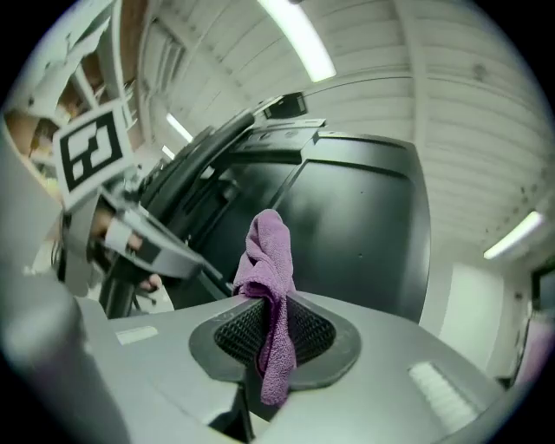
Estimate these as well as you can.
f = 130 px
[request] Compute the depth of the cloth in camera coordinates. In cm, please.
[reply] 9.7
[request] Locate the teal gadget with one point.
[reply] Not in the image.
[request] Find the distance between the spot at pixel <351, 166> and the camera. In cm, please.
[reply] 25.1
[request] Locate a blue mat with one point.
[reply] No blue mat in view.
